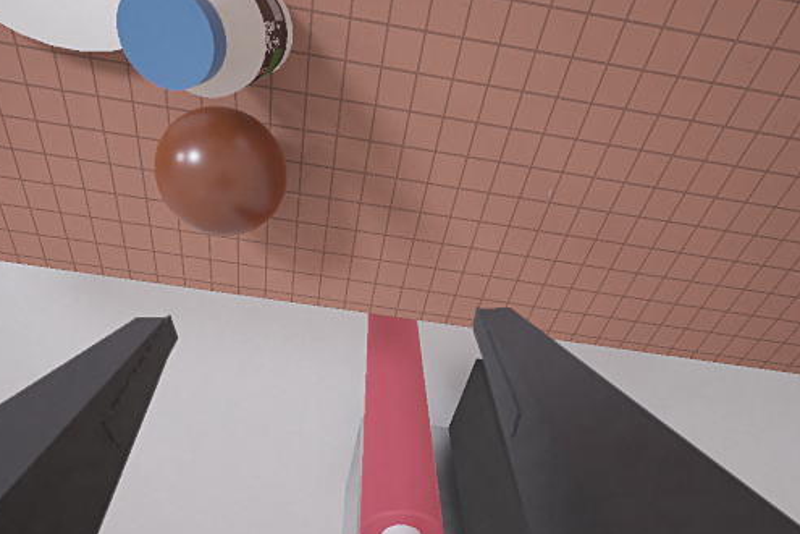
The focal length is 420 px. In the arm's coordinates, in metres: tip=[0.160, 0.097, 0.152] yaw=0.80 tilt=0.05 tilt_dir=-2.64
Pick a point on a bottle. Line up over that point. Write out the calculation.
Bottle: pixel (204, 29)
Spot straight below the gripper: (357, 139)
Gap right in the picture: about -0.041 m
Gap up in the picture: about 0.058 m
Picture right, in the arm's axes = (cos(yaw), sin(yaw)) = (cos(0.80), sin(0.80)) = (0.697, 0.717)
Picture up, in the arm's axes = (-sin(yaw), cos(yaw)) = (-0.717, 0.697)
Move = gap right * picture right + gap up * picture up = -0.041 * (0.697, 0.717) + 0.058 * (-0.717, 0.697) = (-0.070, 0.011) m
New position = tip + move = (0.160, 0.097) + (-0.070, 0.011) = (0.090, 0.108) m
Distance to move = sqrt((-0.070)^2 + 0.011^2) = 0.071 m
Already lined up (within 0.02 m)? 0.071 >= 0.02, so no
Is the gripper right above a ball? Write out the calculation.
Ball: pixel (220, 170)
Spot straight below the gripper: (357, 139)
Gap right in the picture: about -0.061 m
Gap up in the picture: about 0.002 m
Picture right, in the arm's axes = (cos(yaw), sin(yaw)) = (cos(0.80), sin(0.80)) = (0.697, 0.717)
Picture up, in the arm's axes = (-sin(yaw), cos(yaw)) = (-0.717, 0.697)
Move = gap right * picture right + gap up * picture up = -0.061 * (0.697, 0.717) + 0.002 * (-0.717, 0.697) = (-0.044, -0.042) m
New position = tip + move = (0.160, 0.097) + (-0.044, -0.042) = (0.116, 0.055) m
Distance to move = sqrt((-0.044)^2 + (-0.042)^2) = 0.061 m
Lined up (within 0.02 m)? 0.061 >= 0.02, so no
